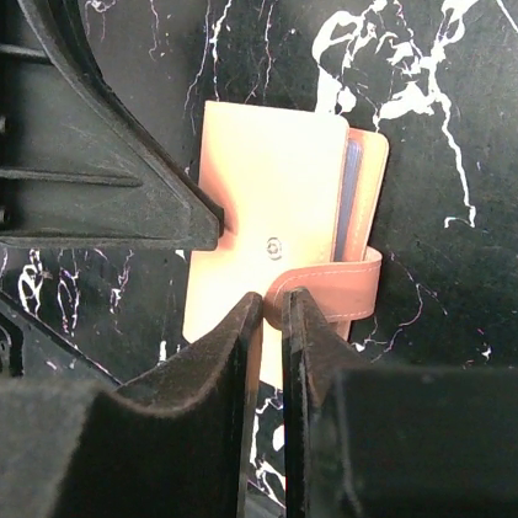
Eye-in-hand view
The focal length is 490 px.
Q: Would the hand remain short of the small metal snap stud at x=273, y=244 following a 2 centimeters forward move along its axis? True or false?
A: True
Q: Is the small metal snap stud at x=273, y=244 on the gripper's line, within 0.7 centimeters? True or false?
A: False
